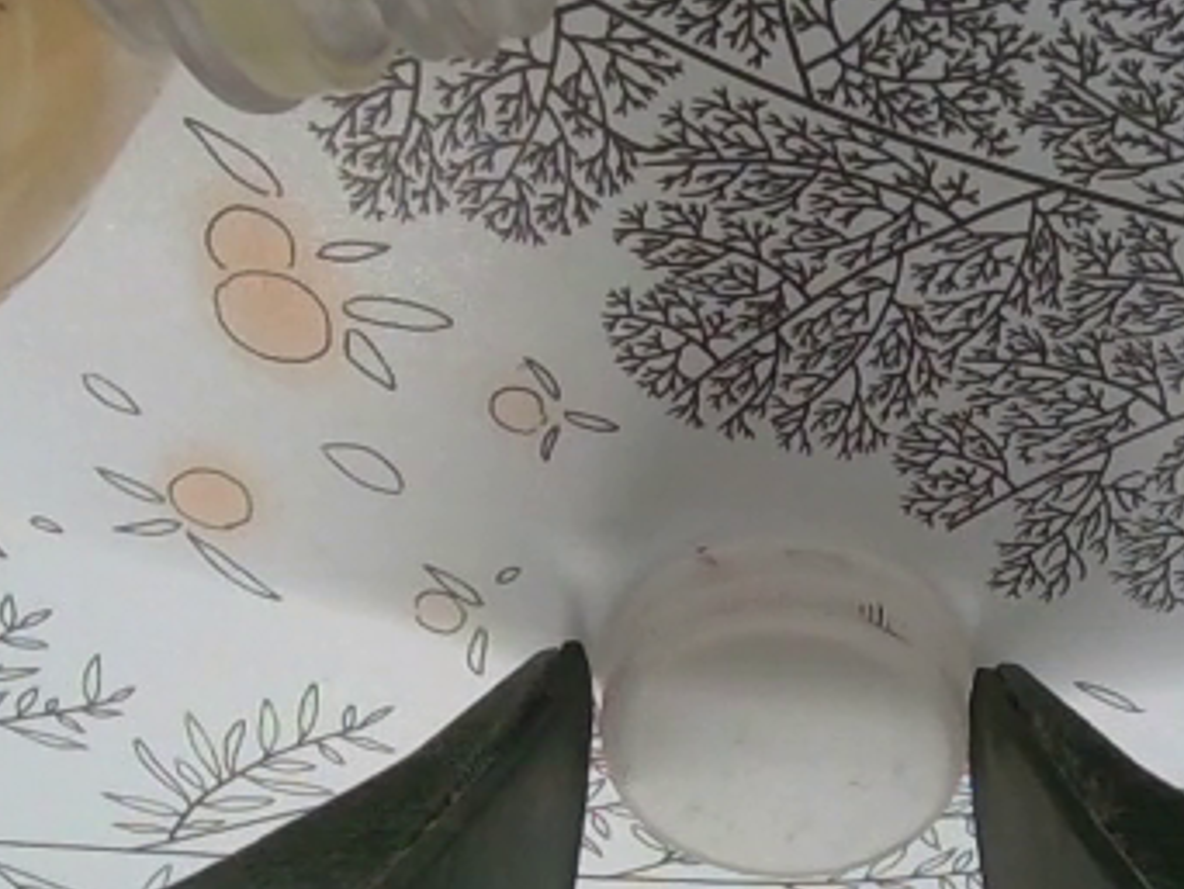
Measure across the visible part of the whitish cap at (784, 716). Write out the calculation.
Actual span: about 3.6 cm
Edge pixels: (784, 537), (784, 876)
Apparent span = 876 - 537 = 339 px
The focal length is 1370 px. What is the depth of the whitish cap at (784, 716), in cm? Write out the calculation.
Distance from the camera = focal length * actual span / apparent span = 1370 * 3.6 / 339 = 14.5 cm
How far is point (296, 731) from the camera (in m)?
0.161
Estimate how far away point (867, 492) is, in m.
0.138
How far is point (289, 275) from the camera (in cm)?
12.7
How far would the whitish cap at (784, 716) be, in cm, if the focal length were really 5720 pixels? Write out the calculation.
Distance from the camera = focal length * actual span / apparent span = 5720 * 3.6 / 339 = 60.7 cm
